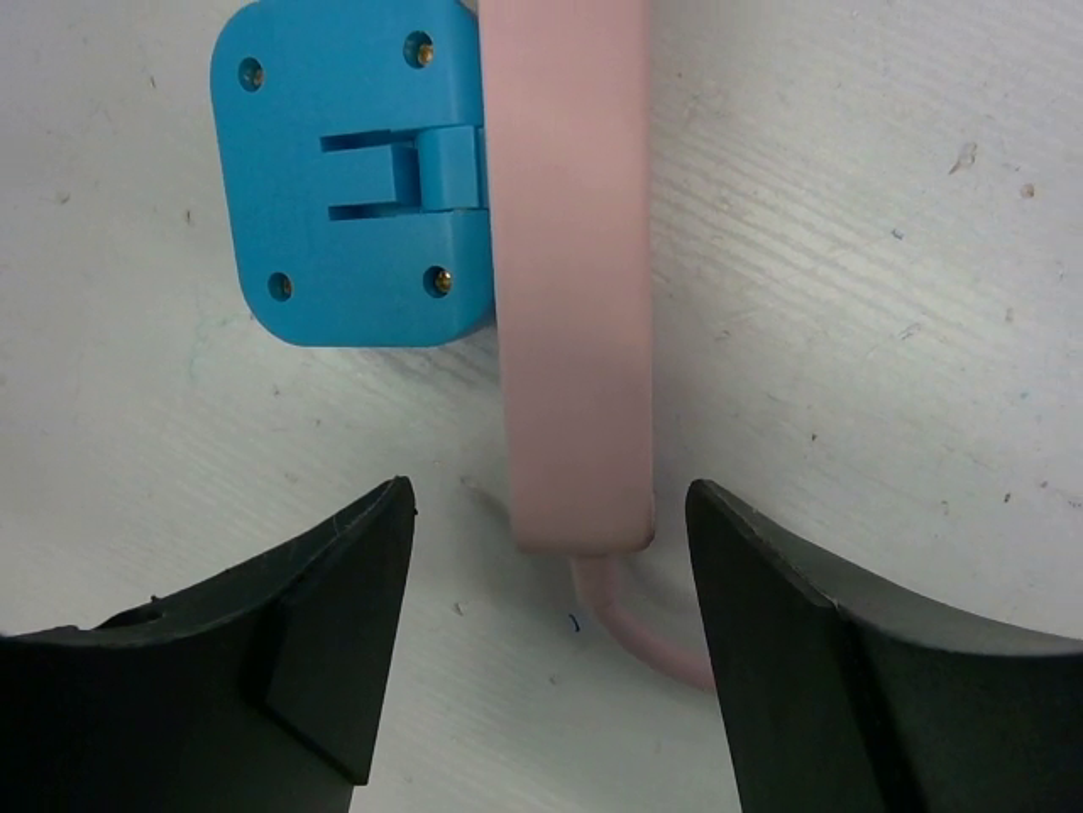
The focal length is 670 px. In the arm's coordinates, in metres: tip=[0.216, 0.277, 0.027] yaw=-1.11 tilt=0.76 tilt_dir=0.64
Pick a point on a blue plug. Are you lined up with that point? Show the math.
Blue plug: pixel (347, 100)
Going straight down, the gripper lands at: (548, 497)
Error right in the picture: about -0.032 m
Error up in the picture: about 0.079 m
Picture right, in the arm's axes = (cos(yaw), sin(yaw)) = (cos(-1.11), sin(-1.11)) = (0.445, -0.896)
Picture up, in the arm's axes = (-sin(yaw), cos(yaw)) = (0.896, 0.445)
Move = error right * picture right + error up * picture up = -0.032 * (0.445, -0.896) + 0.079 * (0.896, 0.445) = (0.057, 0.064) m
New position = tip + move = (0.216, 0.277) + (0.057, 0.064) = (0.273, 0.341) m
Distance to move = sqrt(0.057^2 + 0.064^2) = 0.086 m
Lined up (within 0.02 m)? 0.086 >= 0.02, so no
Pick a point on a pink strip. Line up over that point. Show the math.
Pink strip: pixel (566, 75)
Going straight down, the gripper lands at: (548, 497)
Error right in the picture: about 0.009 m
Error up in the picture: about 0.078 m
Picture right, in the arm's axes = (cos(yaw), sin(yaw)) = (cos(-1.11), sin(-1.11)) = (0.445, -0.896)
Picture up, in the arm's axes = (-sin(yaw), cos(yaw)) = (0.896, 0.445)
Move = error right * picture right + error up * picture up = 0.009 * (0.445, -0.896) + 0.078 * (0.896, 0.445) = (0.074, 0.027) m
New position = tip + move = (0.216, 0.277) + (0.074, 0.027) = (0.290, 0.304) m
Distance to move = sqrt(0.074^2 + 0.027^2) = 0.079 m
Lined up before the move (within 0.02 m)? 0.079 >= 0.02, so no
